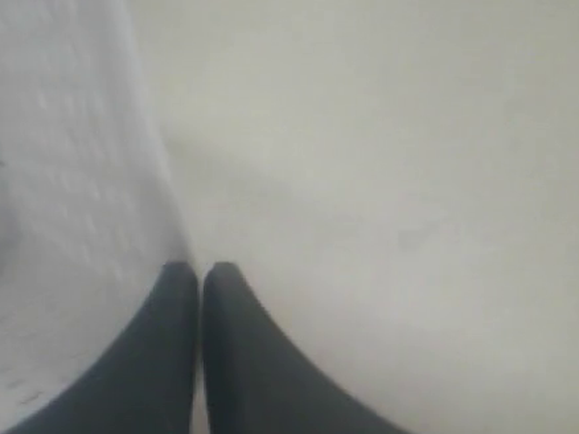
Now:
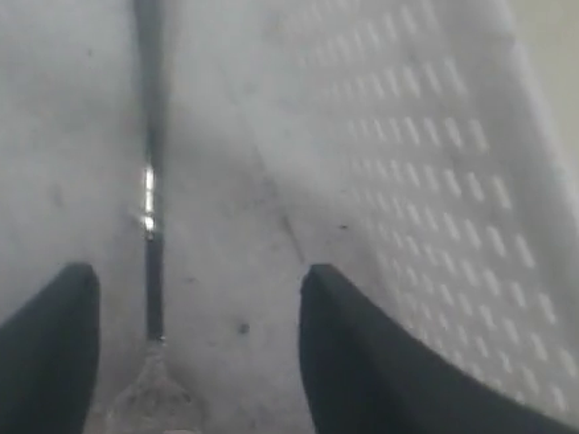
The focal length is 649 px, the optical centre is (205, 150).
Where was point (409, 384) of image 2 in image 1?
on the gripper
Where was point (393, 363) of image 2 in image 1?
on the gripper
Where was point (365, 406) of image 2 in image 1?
on the gripper
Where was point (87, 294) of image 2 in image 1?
on the gripper
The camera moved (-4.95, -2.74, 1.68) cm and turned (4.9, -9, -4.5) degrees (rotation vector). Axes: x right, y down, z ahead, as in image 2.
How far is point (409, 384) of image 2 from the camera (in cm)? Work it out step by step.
In image 1: it moves with the camera, so can't triangulate
Depth ≈ 7.7 cm
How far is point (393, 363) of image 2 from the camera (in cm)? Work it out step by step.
In image 1: it moves with the camera, so can't triangulate
Depth ≈ 8.2 cm
